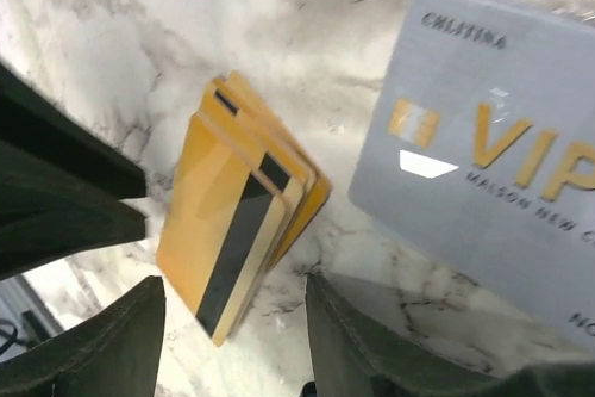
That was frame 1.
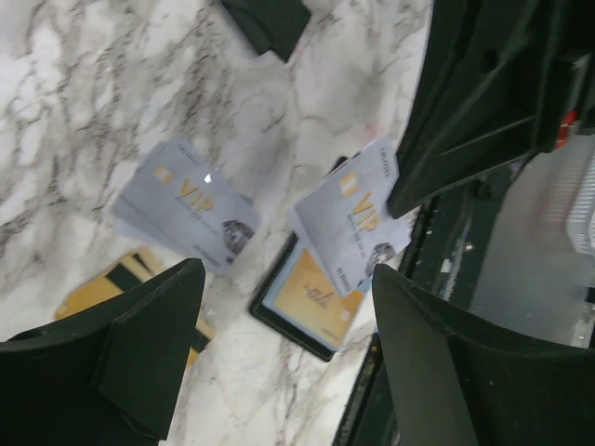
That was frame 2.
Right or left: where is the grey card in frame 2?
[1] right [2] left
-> [2] left
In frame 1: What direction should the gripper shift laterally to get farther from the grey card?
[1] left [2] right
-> [1] left
